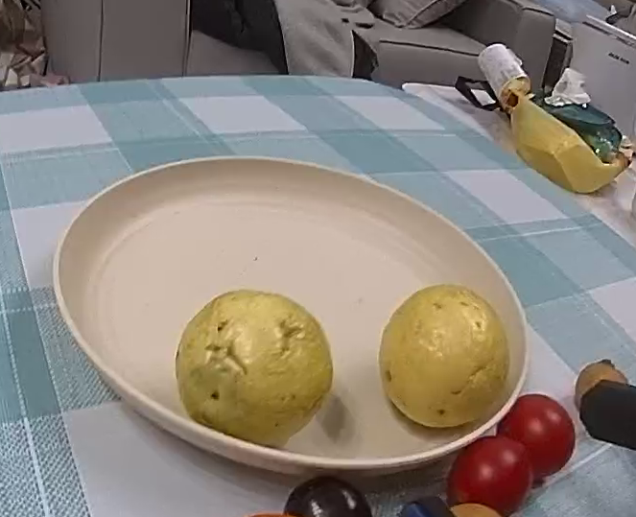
Estimate how far from the lens the spot at pixel (253, 307) is. (Unit: cm) Answer in JSON. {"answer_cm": 19.8}
How far back is the spot at pixel (145, 13) relative to the spot at pixel (581, 345), as seen by the camera in cm? Answer in JSON. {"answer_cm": 85.2}
What distance separates the spot at pixel (45, 368) from the camera in cm? Answer in JSON. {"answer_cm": 22.8}
At what distance from the camera does the spot at pixel (521, 177) appear in cm? Answer in JSON. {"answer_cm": 54.7}
How far off is the spot at pixel (548, 160) from whoever took this picture in cm? Answer in JSON. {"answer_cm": 83.7}
